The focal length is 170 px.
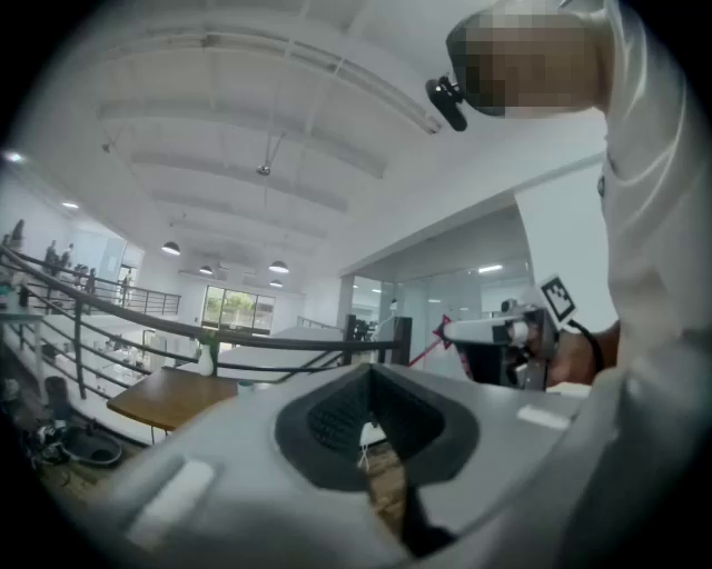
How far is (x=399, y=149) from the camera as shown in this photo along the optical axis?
2264 millimetres

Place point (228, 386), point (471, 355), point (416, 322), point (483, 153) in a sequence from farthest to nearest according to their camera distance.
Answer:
point (416, 322)
point (483, 153)
point (228, 386)
point (471, 355)

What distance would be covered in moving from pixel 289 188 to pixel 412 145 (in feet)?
8.781

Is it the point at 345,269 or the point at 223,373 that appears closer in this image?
the point at 223,373

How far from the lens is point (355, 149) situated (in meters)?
2.351

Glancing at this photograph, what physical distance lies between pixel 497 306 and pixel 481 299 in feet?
1.137

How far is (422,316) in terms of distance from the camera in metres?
4.109

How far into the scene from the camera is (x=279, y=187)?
10.484 ft

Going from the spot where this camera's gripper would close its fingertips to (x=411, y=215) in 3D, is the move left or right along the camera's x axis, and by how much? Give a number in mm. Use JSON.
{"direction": "right", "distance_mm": 570}

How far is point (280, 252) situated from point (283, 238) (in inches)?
38.78

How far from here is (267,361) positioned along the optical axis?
230.5 cm

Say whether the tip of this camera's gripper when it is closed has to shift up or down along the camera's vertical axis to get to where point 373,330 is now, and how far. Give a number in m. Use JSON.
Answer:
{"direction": "down", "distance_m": 1.770}

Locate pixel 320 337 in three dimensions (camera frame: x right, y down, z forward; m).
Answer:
(-0.768, 1.006, 2.942)

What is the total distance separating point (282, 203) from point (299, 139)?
2.199 metres

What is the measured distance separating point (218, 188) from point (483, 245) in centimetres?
613.0

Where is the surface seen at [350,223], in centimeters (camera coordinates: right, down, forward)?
(-26.5, -130.5, 360.0)

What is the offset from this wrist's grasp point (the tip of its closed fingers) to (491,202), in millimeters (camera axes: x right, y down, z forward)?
(1053, -716, 1006)

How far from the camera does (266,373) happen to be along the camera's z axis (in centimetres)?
225.1

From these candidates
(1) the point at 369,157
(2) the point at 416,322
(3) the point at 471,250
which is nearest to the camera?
(1) the point at 369,157

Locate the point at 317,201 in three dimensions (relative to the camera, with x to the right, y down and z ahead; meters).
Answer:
(-1.053, -1.885, 3.611)

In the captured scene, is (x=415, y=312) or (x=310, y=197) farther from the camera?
(x=415, y=312)

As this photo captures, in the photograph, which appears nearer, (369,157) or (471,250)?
(369,157)

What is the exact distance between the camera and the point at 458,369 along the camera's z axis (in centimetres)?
291.3

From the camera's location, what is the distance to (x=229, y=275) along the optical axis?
233.21 inches

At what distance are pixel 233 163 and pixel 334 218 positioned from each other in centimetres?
278.0

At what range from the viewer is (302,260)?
6905mm

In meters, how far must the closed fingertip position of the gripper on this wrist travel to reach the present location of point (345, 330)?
3.068
